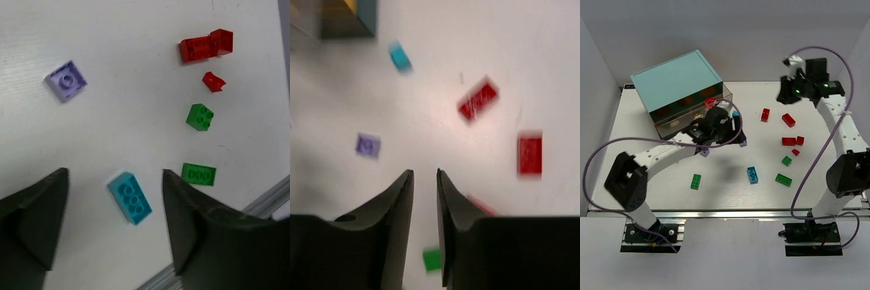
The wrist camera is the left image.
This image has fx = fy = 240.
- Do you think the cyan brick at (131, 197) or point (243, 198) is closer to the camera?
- The cyan brick at (131, 197)
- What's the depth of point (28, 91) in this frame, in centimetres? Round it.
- 25 centimetres
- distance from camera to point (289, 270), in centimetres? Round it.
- 4 centimetres
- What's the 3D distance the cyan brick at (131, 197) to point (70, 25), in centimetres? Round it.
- 22 centimetres
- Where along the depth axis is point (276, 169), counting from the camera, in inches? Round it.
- 21 inches
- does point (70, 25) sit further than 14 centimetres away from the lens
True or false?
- True
